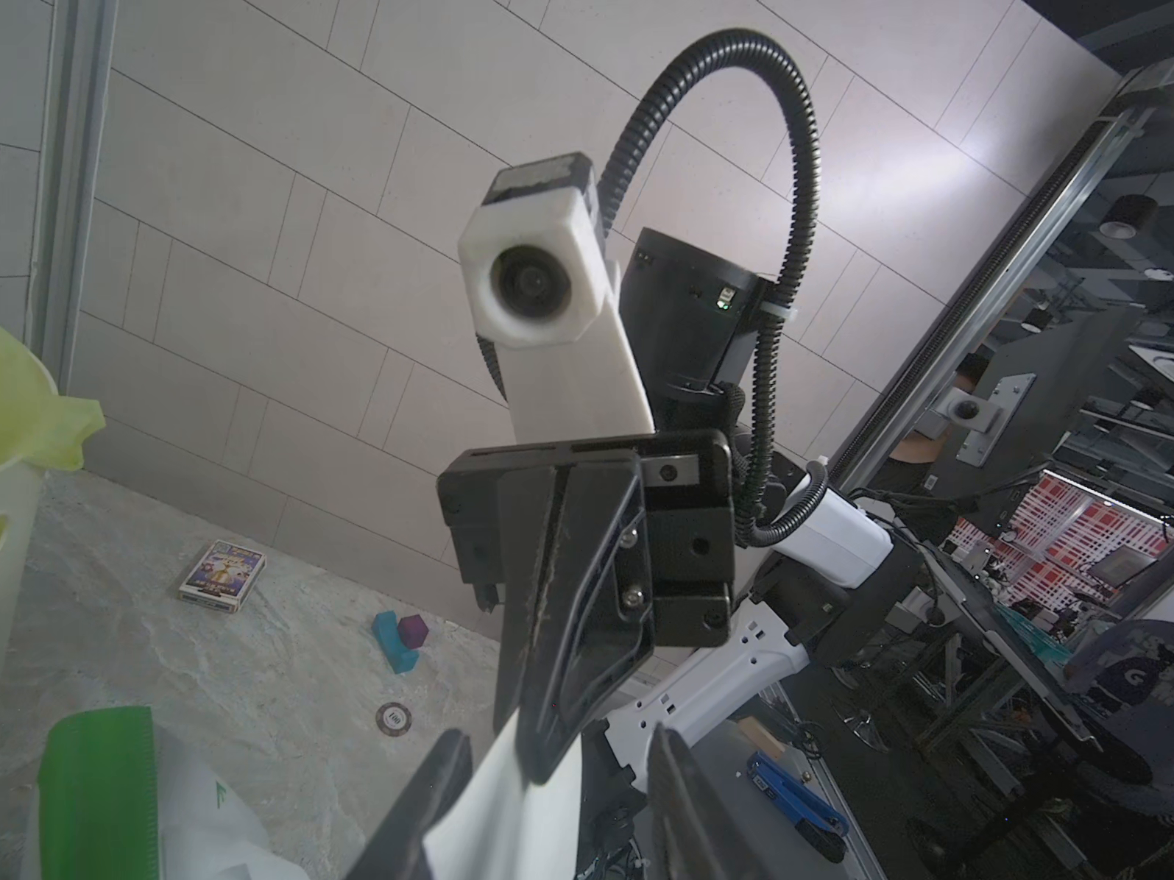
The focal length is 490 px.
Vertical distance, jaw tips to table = 0.417 m
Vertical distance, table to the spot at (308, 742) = 0.000 m
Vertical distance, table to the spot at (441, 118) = 0.543 m
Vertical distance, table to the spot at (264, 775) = 0.000 m
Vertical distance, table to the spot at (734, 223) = 0.611 m
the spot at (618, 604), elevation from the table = 0.410 m
